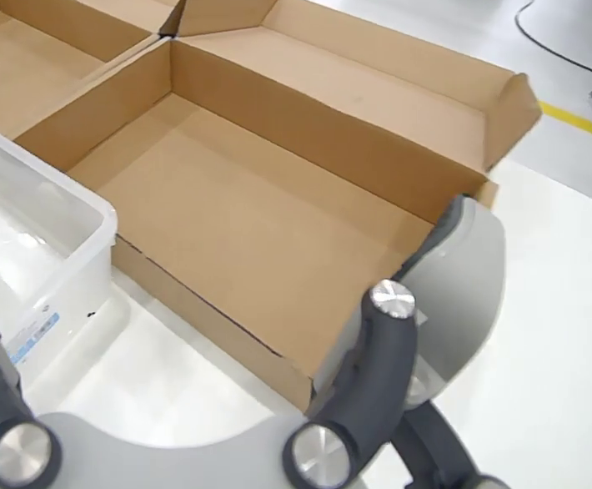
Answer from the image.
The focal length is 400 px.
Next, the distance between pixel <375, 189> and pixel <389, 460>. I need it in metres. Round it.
around 0.21 m
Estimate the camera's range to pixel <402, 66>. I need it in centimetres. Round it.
around 51 cm
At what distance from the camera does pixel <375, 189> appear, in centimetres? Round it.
around 39 cm
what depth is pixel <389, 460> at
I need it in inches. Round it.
around 11 in
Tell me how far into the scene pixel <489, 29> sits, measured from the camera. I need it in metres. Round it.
around 1.92 m
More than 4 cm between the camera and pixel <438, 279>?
yes
